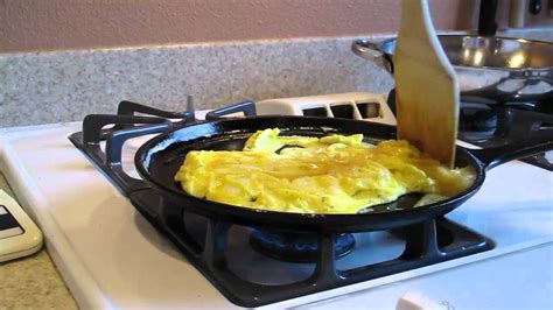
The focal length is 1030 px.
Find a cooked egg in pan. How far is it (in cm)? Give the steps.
Pixel: (317, 175)
Opposite edges: (175, 175), (474, 175)
Size in pixels = 474 - 175 = 299 px
Real size ≈ 23.5 cm
Depth = focal length × real size / size in pixels = 1030 × 23.5 / 299 = 81.0 cm
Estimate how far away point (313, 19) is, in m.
1.173
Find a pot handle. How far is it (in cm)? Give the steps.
Pixel: (372, 54)
Opposite edges: (354, 41), (392, 68)
Size in pixels = √((392 - 354)² + (68 - 41)²) = 47 px
Real size ≈ 4.9 cm
Depth = focal length × real size / size in pixels = 1030 × 4.9 / 47 = 107.4 cm
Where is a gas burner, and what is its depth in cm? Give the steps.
Pixel: (296, 245)
Opposite edges: (250, 242), (354, 246)
Size in pixels = √((354 - 250)² + (246 - 242)²) = 104 px
Real size ≈ 7.8 cm
Depth = focal length × real size / size in pixels = 1030 × 7.8 / 104 = 77.2 cm
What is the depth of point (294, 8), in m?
1.157
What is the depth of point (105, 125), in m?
0.967
